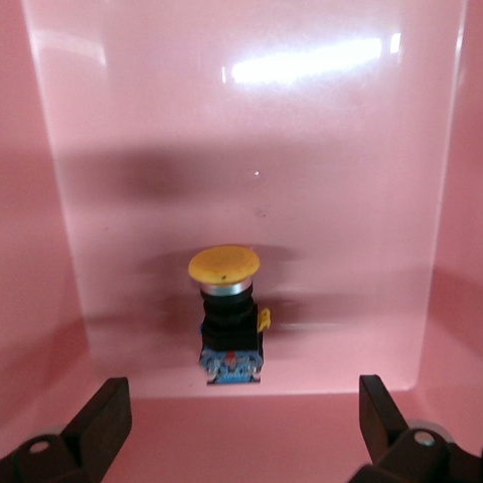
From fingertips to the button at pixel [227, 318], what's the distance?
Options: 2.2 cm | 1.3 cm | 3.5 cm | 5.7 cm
5.7 cm
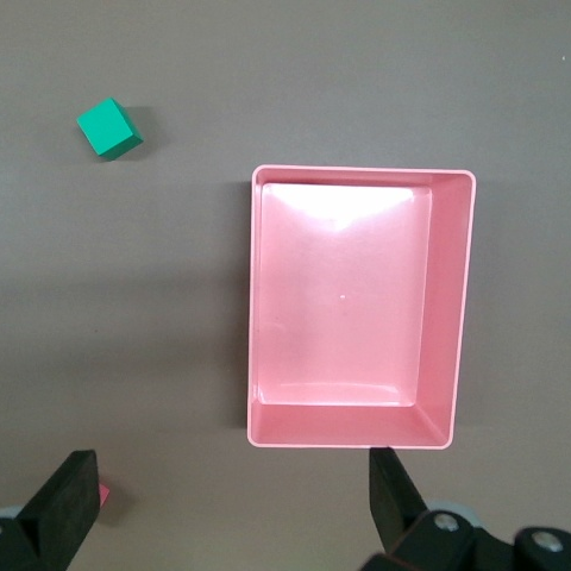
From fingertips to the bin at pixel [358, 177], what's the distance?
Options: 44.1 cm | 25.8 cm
44.1 cm
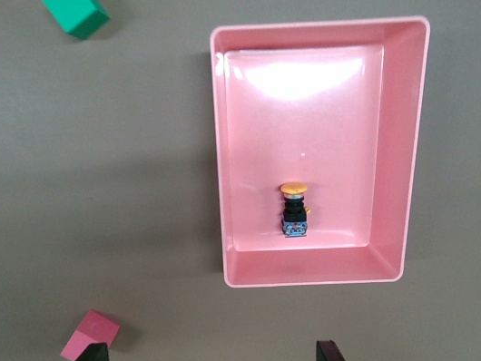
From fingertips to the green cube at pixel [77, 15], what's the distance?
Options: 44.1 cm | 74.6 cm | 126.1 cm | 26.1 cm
44.1 cm
